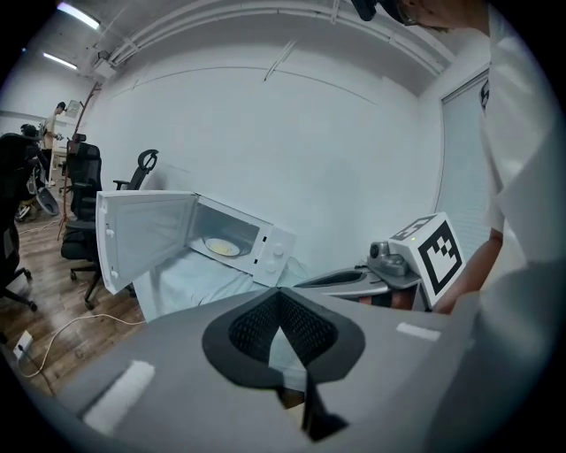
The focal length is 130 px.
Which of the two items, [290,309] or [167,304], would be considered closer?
[290,309]

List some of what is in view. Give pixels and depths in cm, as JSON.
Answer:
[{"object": "plate", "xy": [221, 248], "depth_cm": 53.6}]

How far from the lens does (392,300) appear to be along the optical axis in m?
0.097

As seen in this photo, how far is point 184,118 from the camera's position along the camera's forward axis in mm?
822

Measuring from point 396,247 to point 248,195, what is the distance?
0.851 meters

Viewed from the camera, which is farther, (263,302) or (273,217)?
(273,217)

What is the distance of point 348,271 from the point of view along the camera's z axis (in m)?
0.166

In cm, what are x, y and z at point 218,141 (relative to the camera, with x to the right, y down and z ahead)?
(-46.9, -62.3, 83.2)

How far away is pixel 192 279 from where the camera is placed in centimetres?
37.5

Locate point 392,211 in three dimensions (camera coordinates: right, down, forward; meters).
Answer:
(0.790, -0.098, 0.801)

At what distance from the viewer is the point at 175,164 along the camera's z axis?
0.880m

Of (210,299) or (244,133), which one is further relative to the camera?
(244,133)

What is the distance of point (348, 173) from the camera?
2.602ft

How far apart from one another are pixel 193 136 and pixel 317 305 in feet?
4.319

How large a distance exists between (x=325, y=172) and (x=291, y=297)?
2.825 feet

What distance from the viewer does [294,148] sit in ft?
2.617

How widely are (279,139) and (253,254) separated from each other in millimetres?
750

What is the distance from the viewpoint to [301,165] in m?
0.810
